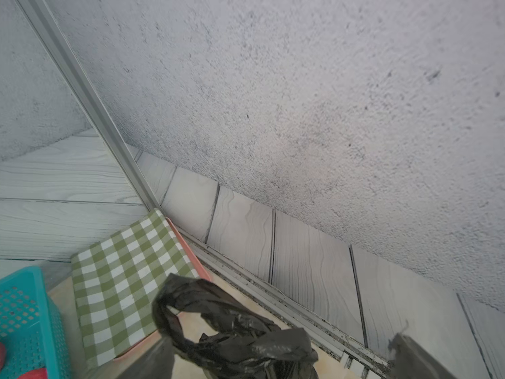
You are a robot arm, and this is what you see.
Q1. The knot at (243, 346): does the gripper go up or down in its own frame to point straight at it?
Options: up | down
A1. down

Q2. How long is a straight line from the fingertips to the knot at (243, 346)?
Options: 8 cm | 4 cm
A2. 4 cm

